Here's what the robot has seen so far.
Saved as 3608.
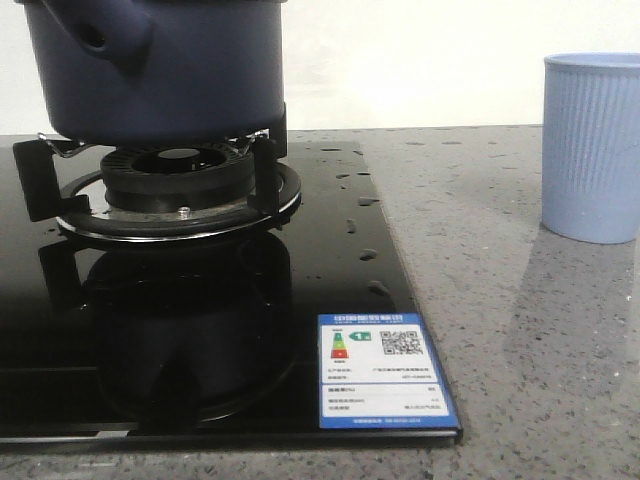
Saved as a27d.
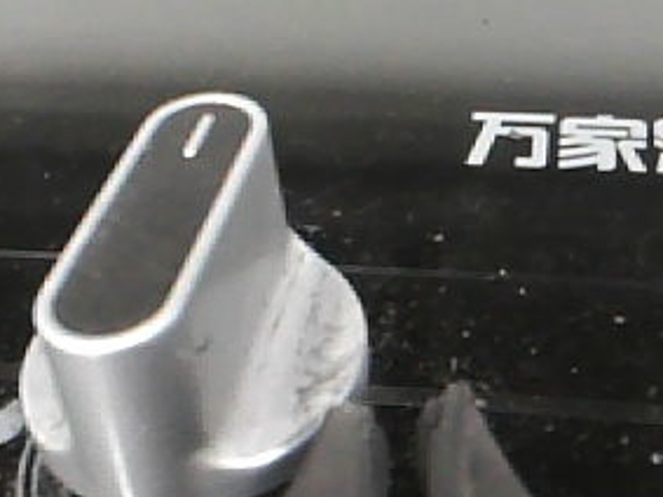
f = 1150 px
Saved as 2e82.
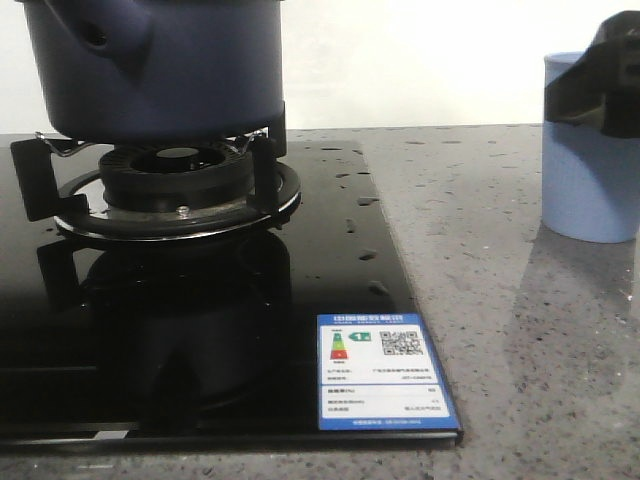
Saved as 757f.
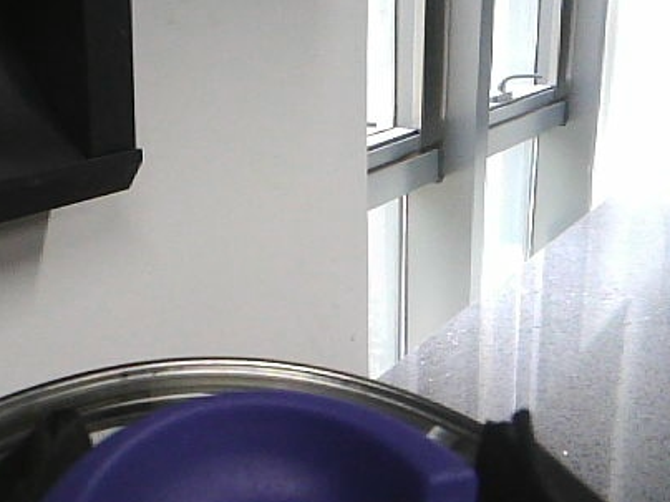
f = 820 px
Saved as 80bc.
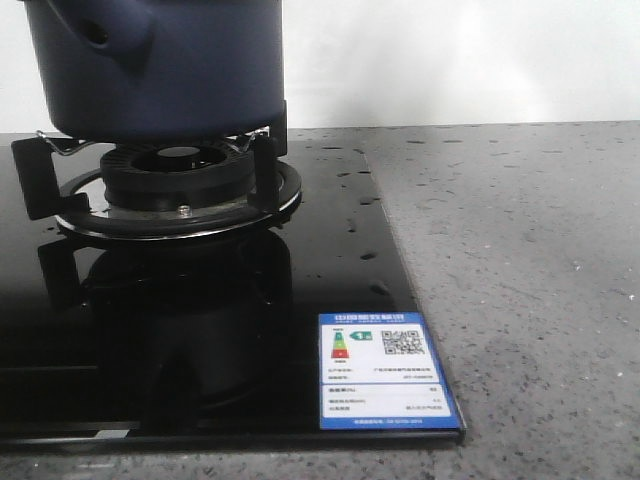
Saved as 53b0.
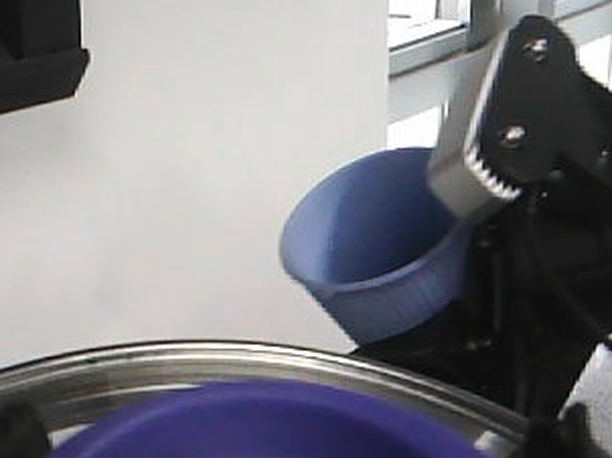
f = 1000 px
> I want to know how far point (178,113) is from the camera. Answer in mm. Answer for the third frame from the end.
551
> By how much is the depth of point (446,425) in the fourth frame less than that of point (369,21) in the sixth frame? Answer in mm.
561
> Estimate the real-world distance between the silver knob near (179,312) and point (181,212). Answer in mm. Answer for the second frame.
16
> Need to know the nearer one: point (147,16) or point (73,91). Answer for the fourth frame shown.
point (73,91)
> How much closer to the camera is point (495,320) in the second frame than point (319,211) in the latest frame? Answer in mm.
197
